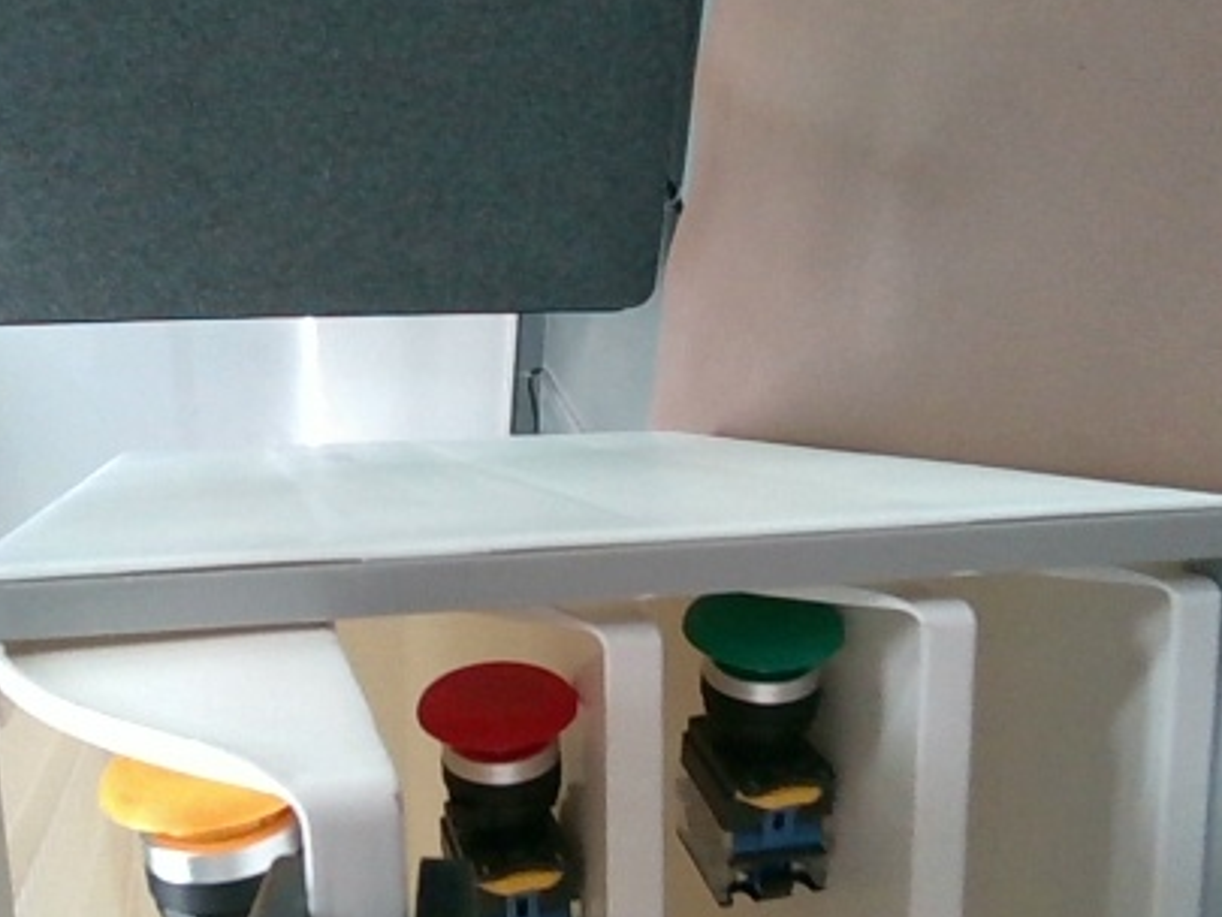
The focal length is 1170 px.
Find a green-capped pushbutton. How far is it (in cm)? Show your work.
Pixel: (767, 640)
Edge pixels: (686, 637), (843, 637)
Size in pixels = 843 − 686 = 157 px
Physical size ≈ 3.7 cm
Distance = focal length × physical size ÷ size in pixels = 1170 × 3.7 ÷ 157 = 27.6 cm
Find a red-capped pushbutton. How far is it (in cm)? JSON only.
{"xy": [490, 710], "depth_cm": 28.3}
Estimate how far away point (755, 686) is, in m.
0.282
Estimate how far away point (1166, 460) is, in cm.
29.8
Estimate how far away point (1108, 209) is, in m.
0.314
